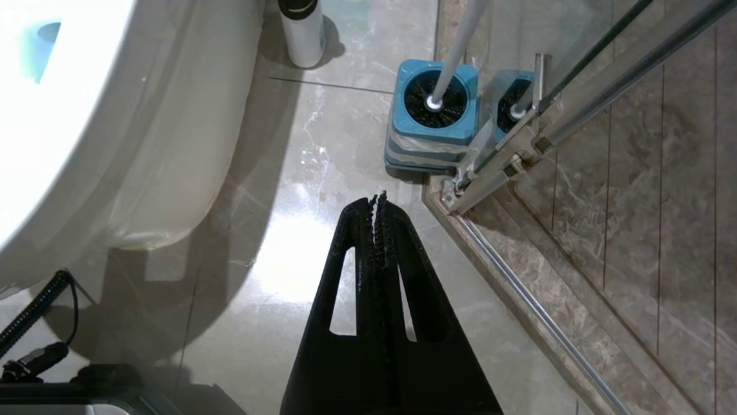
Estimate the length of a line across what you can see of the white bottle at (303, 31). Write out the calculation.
Actual size ≈ 5.8 cm
Edges: (285, 35), (323, 28)
Apparent size = √((323 - 285)² + (35 - 28)²) = 39 px
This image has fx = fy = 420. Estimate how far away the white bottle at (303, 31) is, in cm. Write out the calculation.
Depth = focal length × actual size / apparent size = 420 × 5.8 / 39 = 62.5 cm
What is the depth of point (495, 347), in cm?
62.7
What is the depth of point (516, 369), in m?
0.62
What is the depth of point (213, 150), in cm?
61.7
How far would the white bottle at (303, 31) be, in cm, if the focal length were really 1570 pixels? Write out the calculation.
Depth = focal length × actual size / apparent size = 1570 × 5.8 / 39 = 233.5 cm
